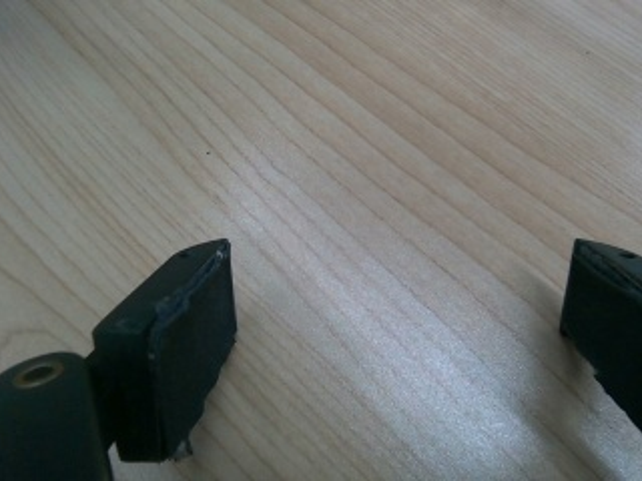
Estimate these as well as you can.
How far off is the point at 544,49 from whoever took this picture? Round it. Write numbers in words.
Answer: fourteen centimetres
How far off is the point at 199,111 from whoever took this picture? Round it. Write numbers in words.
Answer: fourteen centimetres
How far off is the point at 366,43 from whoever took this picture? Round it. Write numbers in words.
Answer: fifteen centimetres
